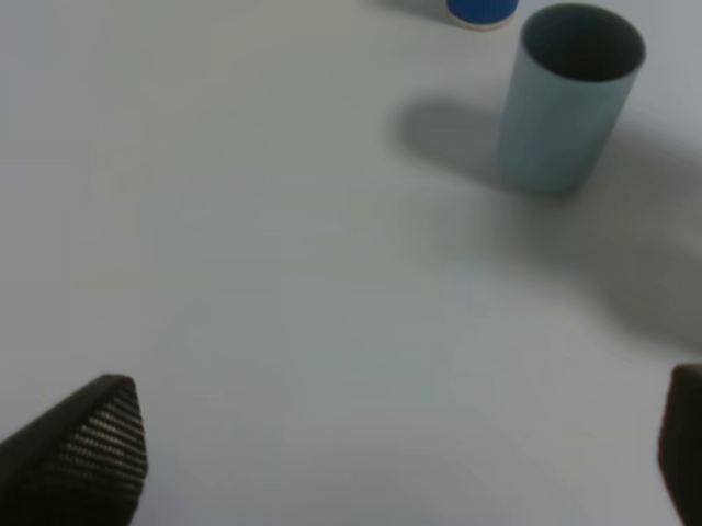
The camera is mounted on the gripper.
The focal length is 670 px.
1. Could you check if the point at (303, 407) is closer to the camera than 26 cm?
Nope
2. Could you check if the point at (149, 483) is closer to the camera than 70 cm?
Yep
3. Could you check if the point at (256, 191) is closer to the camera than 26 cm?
Nope
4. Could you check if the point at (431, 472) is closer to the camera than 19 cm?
Nope
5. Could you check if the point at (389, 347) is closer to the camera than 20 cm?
Nope
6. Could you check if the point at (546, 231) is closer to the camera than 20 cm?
Nope
